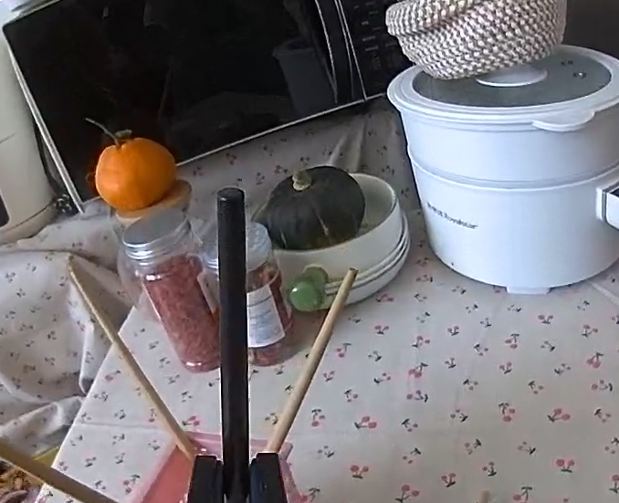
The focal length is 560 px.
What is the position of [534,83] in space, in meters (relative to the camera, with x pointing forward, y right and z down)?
(0.454, 0.199, -0.151)

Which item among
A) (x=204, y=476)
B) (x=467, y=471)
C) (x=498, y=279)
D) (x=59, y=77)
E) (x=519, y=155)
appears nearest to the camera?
(x=204, y=476)

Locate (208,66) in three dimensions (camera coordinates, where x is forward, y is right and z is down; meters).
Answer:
(0.617, -0.110, -0.215)

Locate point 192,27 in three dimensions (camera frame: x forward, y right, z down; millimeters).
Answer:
(590, -124, -255)

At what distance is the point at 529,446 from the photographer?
0.36 meters

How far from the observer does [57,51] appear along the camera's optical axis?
550 mm

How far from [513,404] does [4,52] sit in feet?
2.36

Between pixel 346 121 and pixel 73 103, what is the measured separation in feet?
1.14

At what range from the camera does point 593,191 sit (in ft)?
1.39

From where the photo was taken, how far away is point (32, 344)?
684 mm

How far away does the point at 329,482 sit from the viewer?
1.242 feet

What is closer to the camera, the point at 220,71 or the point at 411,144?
the point at 411,144

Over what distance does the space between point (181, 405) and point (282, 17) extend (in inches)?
17.30

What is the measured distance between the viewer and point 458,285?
53.5 cm

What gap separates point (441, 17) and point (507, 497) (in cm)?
36.8

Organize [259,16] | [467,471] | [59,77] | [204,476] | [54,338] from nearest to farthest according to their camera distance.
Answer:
[204,476]
[467,471]
[59,77]
[259,16]
[54,338]

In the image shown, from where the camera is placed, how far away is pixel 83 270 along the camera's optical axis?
0.67 metres

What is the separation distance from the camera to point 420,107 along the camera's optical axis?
0.46 m

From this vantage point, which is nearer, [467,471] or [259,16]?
[467,471]

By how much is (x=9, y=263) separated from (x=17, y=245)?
0.03 m

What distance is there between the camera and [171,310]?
475 millimetres

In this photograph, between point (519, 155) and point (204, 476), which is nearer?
point (204, 476)

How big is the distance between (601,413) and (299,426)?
23.8cm
